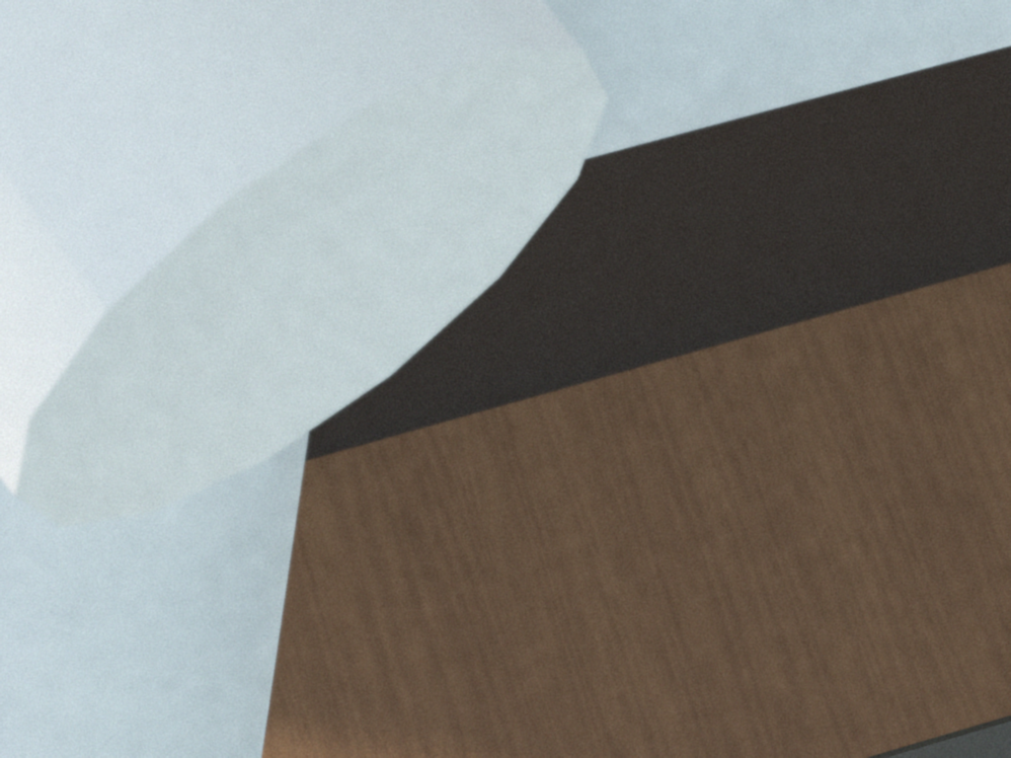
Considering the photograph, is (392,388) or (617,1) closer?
(617,1)

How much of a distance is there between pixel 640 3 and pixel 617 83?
0.011 metres

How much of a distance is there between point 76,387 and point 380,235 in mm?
39

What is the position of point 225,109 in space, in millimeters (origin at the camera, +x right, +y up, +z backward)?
(-27, 26, -421)

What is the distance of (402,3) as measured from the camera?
0.430 meters

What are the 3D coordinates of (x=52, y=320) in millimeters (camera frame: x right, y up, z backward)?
(-45, 6, -426)

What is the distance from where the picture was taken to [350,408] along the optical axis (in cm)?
173.8

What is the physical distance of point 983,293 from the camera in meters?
1.809

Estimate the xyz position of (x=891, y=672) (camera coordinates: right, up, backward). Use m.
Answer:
(0.157, -0.120, -1.748)

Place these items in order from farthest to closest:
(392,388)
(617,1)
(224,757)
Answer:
1. (392,388)
2. (224,757)
3. (617,1)

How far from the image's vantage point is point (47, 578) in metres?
0.538

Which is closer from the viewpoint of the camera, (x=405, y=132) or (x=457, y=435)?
(x=405, y=132)

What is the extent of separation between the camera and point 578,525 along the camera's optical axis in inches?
69.69

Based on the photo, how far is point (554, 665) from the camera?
1748 mm

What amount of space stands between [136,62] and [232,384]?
5.0 cm

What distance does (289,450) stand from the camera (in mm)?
544

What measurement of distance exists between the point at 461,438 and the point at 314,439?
2.55 inches

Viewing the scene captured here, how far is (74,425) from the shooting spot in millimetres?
441

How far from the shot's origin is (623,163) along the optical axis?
1.590 metres

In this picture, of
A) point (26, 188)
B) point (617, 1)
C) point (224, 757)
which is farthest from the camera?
point (224, 757)

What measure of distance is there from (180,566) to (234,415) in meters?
0.075

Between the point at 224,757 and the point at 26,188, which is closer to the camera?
the point at 26,188

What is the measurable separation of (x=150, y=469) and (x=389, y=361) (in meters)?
0.035
